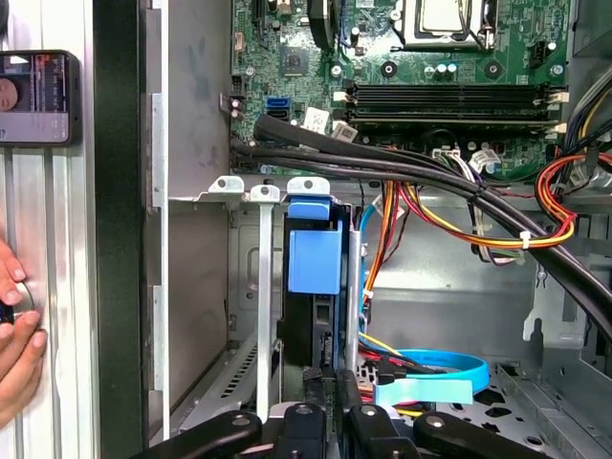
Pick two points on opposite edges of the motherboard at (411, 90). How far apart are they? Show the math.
True size: about 23.5 cm
Edges: (232, 90), (565, 90)
Size in the image = 565 - 232 = 333 px
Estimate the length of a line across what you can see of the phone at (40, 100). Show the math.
True size: about 7.9 cm
Edges: (40, 51), (40, 146)
Size in the image = 146 - 51 = 95 px
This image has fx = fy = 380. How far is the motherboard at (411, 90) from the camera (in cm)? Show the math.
Depth = focal length * true size / size in the image = 380 * 23.5 / 333 = 26.8 cm
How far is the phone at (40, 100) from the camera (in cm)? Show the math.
Depth = focal length * true size / size in the image = 380 * 7.9 / 95 = 31.6 cm
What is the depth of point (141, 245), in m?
0.147
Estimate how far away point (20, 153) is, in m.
0.336
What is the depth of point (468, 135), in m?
0.266
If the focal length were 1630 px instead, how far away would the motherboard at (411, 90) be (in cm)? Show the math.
Depth = focal length * true size / size in the image = 1630 * 23.5 / 333 = 115.0 cm
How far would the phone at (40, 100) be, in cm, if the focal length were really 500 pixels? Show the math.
Depth = focal length * true size / size in the image = 500 * 7.9 / 95 = 41.6 cm
